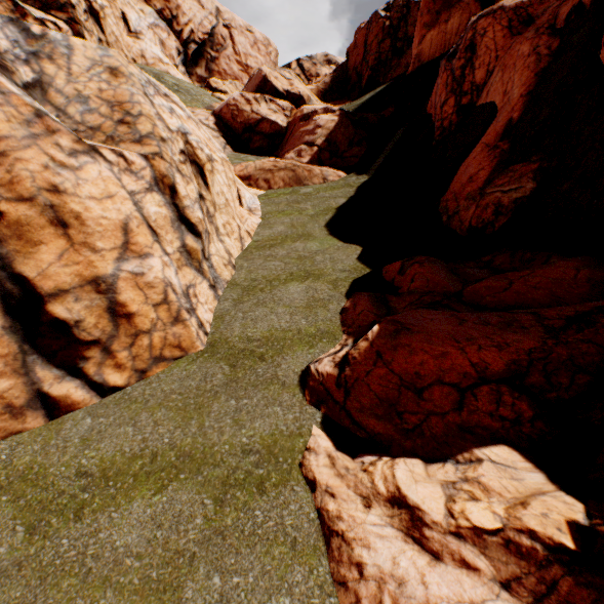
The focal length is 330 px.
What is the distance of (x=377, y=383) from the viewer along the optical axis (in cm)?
641

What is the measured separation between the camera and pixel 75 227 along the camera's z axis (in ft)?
23.8

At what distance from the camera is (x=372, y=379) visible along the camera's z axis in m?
6.46

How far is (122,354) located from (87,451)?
210cm

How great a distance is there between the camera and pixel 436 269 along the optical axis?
9.24 meters

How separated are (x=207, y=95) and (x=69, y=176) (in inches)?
1854

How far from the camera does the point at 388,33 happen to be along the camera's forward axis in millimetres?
42402

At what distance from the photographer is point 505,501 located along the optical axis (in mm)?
4671

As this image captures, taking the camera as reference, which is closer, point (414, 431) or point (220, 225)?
point (414, 431)

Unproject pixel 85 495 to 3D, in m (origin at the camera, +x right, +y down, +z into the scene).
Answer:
(-3.71, 3.34, 5.60)

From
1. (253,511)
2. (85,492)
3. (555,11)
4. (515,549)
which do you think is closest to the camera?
(515,549)

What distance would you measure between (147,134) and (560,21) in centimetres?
1339

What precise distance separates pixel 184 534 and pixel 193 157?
411 inches

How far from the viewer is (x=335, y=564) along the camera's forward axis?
452cm

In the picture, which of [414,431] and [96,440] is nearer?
[414,431]

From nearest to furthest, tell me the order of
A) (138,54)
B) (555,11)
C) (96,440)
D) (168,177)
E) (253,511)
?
(253,511) → (96,440) → (168,177) → (555,11) → (138,54)

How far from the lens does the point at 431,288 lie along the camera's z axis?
882cm

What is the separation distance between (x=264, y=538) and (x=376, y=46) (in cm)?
5312

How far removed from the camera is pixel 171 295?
8243 mm

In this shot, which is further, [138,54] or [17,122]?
[138,54]

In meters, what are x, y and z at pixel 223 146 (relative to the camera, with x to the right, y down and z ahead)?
(-6.36, -12.54, 26.94)

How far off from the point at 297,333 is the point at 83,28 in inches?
2057

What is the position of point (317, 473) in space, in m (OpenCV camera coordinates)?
(0.26, 2.92, 5.50)
